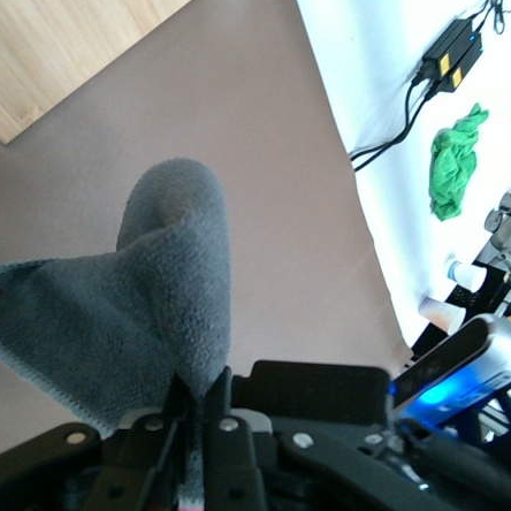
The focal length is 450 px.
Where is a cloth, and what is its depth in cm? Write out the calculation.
Location: (452, 154)
Opposite edges: (439, 218), (463, 117)
Apparent size = sqrt((463 - 439)**2 + (218 - 117)**2) = 104 px
Real size ~ 21.7 cm
Depth = focal length * real size / apparent size = 450 * 21.7 / 104 = 93.9 cm
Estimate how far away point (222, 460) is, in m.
0.100
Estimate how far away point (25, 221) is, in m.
0.404
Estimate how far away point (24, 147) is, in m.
0.381
